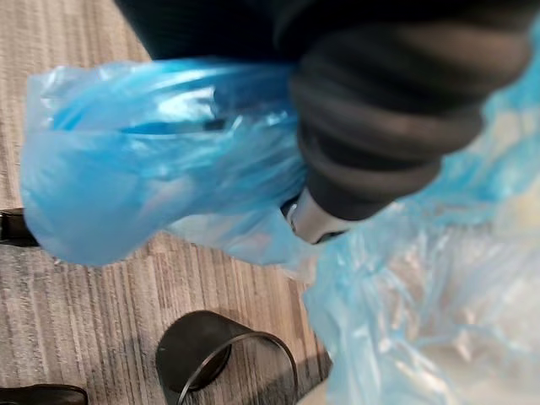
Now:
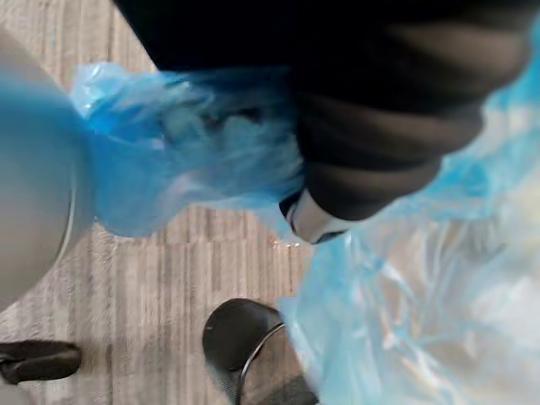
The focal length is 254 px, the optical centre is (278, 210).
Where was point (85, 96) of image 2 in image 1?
moved
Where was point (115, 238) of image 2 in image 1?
[30, 269]
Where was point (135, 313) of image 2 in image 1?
[69, 348]
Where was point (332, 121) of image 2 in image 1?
on the gripper
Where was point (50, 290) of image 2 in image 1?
out of view
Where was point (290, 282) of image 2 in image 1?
[254, 285]
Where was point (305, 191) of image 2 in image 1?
on the gripper
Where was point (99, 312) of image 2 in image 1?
[25, 352]
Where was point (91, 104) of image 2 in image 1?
moved
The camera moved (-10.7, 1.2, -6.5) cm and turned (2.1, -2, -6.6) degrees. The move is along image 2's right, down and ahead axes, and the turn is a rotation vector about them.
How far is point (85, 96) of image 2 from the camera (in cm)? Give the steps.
Match in image 1: it moved, so can't triangulate
Depth by eye ~ 8.9 cm
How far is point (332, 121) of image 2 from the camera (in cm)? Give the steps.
Match in image 1: it moves with the camera, so can't triangulate
Depth by eye ~ 6.0 cm
